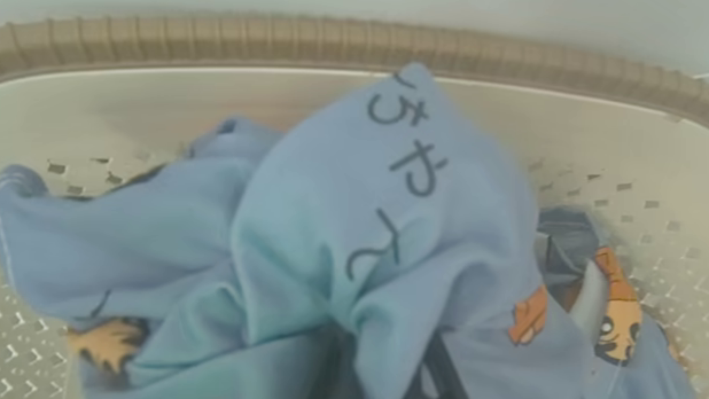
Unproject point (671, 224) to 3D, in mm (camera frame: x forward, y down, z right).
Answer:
(192, 9, 112)

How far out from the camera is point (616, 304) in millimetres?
208

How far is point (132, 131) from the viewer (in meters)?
0.163

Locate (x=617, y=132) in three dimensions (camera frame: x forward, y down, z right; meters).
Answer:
(0.167, -0.020, 0.080)

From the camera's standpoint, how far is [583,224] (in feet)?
0.683

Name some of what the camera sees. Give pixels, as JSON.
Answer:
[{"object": "basket", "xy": [283, 38]}]

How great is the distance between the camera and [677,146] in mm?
167

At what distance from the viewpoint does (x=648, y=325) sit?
0.671ft

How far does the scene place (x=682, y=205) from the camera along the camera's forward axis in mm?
184

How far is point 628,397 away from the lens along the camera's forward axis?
191 millimetres

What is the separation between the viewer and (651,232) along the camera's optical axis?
201 mm
